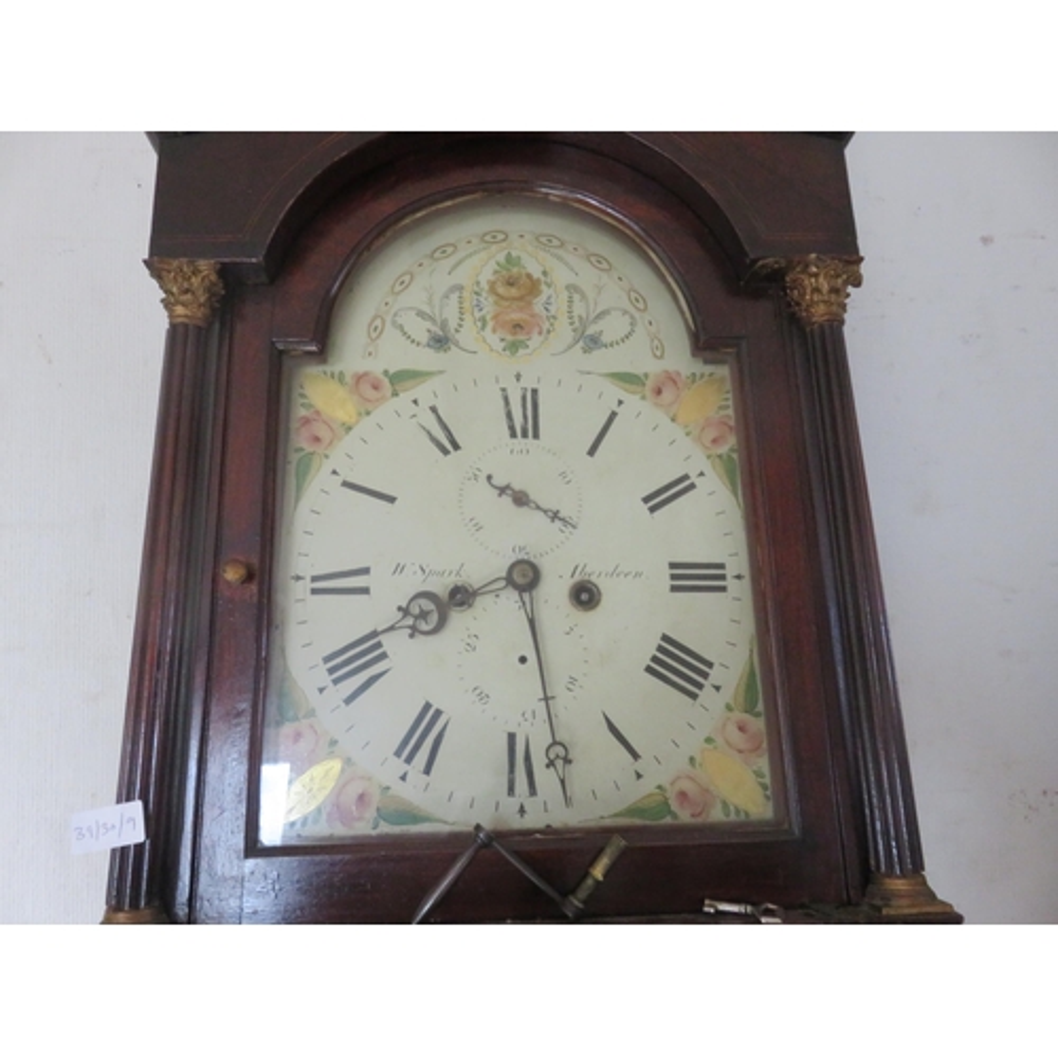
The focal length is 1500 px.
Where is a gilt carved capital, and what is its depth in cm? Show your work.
Location: (815, 286)
Edges: (756, 269), (847, 293)
Apparent size = sqrt((847 - 756)**2 + (293 - 269)**2) = 94 px
Real size ~ 6.4 cm
Depth = focal length * real size / apparent size = 1500 * 6.4 / 94 = 102.1 cm
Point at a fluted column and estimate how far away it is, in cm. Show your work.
Location: (862, 591)
Edges: (811, 254), (906, 915)
Apparent size = sqrt((906 - 811)**2 + (915 - 254)**2) = 668 px
Real size ~ 42.4 cm
Depth = focal length * real size / apparent size = 1500 * 42.4 / 668 = 95.2 cm
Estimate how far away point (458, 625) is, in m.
0.988
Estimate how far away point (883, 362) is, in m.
1.203
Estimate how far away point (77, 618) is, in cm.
111.8
